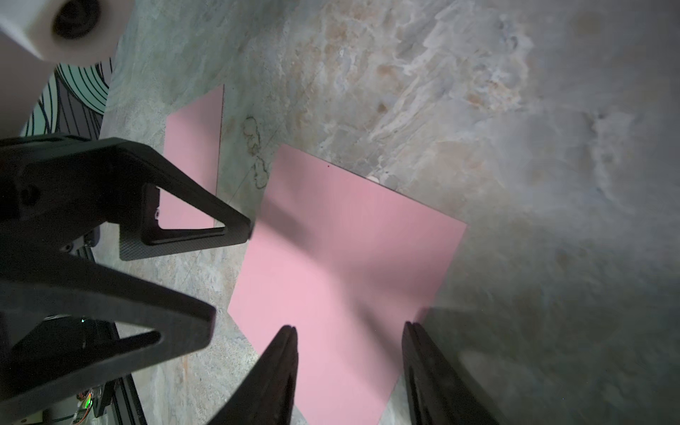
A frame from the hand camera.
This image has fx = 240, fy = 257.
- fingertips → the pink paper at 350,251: 38 millimeters.
